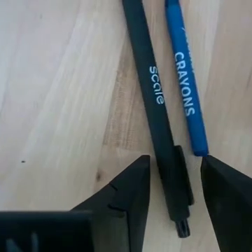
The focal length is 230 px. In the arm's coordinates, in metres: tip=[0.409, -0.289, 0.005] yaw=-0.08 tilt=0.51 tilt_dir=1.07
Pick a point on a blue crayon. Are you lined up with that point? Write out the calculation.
Blue crayon: at (185, 83)
Spot straight below the gripper: (174, 167)
Offset right in the picture ~ 0.006 m
Offset up in the picture ~ 0.041 m
Picture right, in the arm's axes = (cos(yaw), sin(yaw)) = (cos(-0.08), sin(-0.08)) = (0.997, -0.080)
Picture up, in the arm's axes = (-sin(yaw), cos(yaw)) = (0.080, 0.997)
Move = offset right * picture right + offset up * picture up = 0.006 * (0.997, -0.080) + 0.041 * (0.080, 0.997) = (0.009, 0.040) m
Target = tip + move = (0.409, -0.289) + (0.009, 0.040) = (0.418, -0.249) m
Distance to move = sqrt(0.009**2 + 0.040**2) = 0.041 m
Lined up (within 0.02 m)? 0.041 >= 0.02, so no
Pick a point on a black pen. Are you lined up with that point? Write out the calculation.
Black pen: at (158, 111)
Spot straight below the gripper: (174, 167)
Offset right in the picture ~ -0.008 m
Offset up in the picture ~ 0.026 m
Picture right, in the arm's axes = (cos(yaw), sin(yaw)) = (cos(-0.08), sin(-0.08)) = (0.997, -0.080)
Picture up, in the arm's axes = (-sin(yaw), cos(yaw)) = (0.080, 0.997)
Move = offset right * picture right + offset up * picture up = -0.008 * (0.997, -0.080) + 0.026 * (0.080, 0.997) = (-0.006, 0.027) m
Target = tip + move = (0.409, -0.289) + (-0.006, 0.027) = (0.403, -0.262) m
Distance to move = sqrt((-0.006)**2 + 0.027**2) = 0.028 m
Lined up (within 0.02 m)? 0.028 >= 0.02, so no
